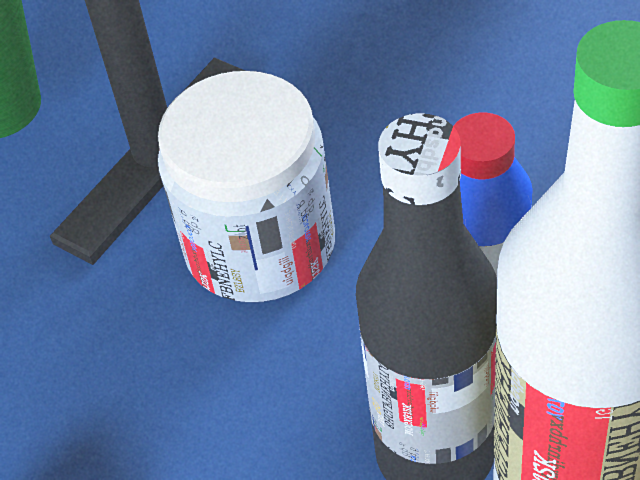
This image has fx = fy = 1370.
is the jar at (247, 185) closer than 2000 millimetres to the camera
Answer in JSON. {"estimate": true}
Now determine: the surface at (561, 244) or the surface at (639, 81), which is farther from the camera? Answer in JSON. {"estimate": "surface at (561, 244)"}
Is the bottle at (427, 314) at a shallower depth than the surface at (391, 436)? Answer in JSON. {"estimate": true}
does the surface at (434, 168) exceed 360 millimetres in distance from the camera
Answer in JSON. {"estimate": true}
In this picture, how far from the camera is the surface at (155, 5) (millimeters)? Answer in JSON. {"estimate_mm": 899}
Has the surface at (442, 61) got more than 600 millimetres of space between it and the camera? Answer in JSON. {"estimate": true}
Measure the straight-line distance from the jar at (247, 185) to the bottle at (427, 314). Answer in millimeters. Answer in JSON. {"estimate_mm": 155}
